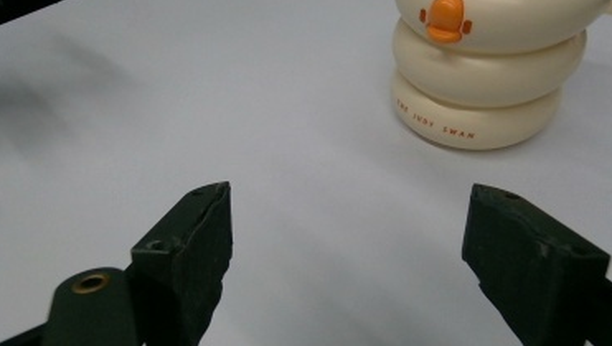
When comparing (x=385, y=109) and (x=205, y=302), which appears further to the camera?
(x=385, y=109)

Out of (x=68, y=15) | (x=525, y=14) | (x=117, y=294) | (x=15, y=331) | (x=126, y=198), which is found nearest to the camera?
(x=117, y=294)

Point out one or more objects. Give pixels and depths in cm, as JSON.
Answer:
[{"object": "holder", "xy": [487, 68], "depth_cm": 17.1}]

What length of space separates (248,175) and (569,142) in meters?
0.197

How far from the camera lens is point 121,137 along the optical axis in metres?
0.277

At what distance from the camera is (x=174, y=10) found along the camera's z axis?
42.5 cm

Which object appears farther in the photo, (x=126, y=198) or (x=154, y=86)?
(x=154, y=86)

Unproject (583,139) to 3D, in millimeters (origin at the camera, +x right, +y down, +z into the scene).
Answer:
(167, -20, 211)

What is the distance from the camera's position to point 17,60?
395 millimetres

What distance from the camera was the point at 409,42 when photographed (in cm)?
19.4

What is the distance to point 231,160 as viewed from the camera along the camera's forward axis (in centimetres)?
24.2

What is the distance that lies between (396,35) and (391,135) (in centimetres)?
6.2

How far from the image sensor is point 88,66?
362mm

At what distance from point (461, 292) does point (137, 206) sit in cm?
19.2

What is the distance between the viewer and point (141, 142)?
10.61 inches

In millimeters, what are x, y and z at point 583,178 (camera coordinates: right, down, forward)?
(152, 3, 192)

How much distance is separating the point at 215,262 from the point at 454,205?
0.486ft

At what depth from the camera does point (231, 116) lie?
0.900ft
